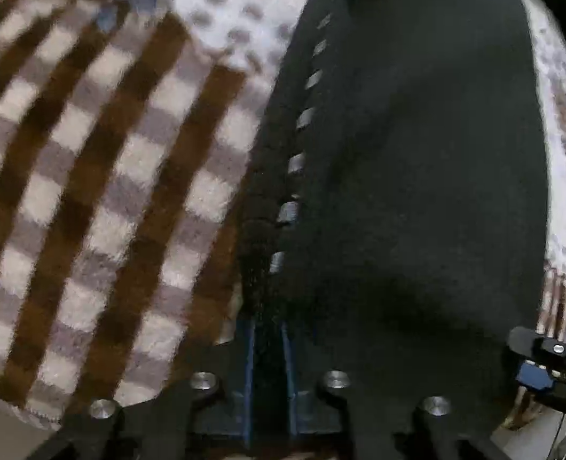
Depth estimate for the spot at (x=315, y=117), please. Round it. Roughly 0.15 m.
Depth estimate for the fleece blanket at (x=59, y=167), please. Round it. Roughly 0.11 m.
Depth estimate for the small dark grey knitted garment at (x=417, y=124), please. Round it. Roughly 0.15 m.
